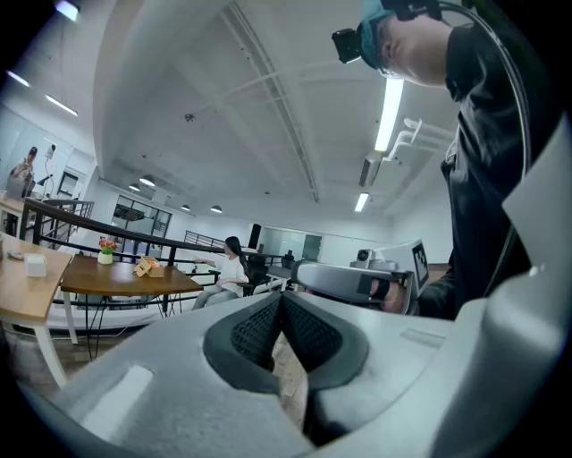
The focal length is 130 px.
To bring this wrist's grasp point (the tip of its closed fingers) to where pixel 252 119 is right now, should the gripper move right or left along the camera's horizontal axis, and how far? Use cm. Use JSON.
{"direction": "left", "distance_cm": 67.5}

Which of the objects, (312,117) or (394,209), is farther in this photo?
(394,209)

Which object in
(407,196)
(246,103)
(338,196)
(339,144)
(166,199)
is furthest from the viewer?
(166,199)

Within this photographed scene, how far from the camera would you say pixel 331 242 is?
518.1 cm

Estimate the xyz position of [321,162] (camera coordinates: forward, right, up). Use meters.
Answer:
(3.273, 0.998, 1.698)

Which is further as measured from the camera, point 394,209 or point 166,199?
point 166,199

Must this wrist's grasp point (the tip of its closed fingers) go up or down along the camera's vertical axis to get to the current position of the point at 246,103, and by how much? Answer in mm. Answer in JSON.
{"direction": "up", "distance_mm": 2467}

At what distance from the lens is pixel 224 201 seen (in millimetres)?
7348

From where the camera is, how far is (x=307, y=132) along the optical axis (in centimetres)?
236.6

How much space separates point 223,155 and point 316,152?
2.885 meters

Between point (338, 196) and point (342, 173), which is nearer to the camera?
point (342, 173)

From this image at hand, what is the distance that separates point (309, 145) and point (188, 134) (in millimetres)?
3393

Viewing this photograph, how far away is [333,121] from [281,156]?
1873 mm

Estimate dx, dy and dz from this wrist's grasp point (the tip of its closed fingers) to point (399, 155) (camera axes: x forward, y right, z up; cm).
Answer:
(148.6, 184.9, 119.7)

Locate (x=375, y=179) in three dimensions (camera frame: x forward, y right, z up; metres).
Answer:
(2.345, 1.881, 0.968)

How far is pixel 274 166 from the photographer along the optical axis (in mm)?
4115

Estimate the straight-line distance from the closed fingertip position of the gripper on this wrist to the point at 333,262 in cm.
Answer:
542.5

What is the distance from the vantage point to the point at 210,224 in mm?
7511

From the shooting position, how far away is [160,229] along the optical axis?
673.9cm

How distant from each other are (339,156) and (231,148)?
9.793 ft

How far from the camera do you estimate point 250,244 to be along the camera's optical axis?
718.5 cm

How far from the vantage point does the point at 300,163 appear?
3.373 m

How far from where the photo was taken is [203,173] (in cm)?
508.1

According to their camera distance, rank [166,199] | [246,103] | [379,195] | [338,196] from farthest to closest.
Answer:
[166,199], [338,196], [379,195], [246,103]

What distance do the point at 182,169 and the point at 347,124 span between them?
249.26 inches

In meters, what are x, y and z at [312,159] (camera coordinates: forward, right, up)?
(3.108, 0.722, 1.673)

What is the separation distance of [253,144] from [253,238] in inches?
200.24
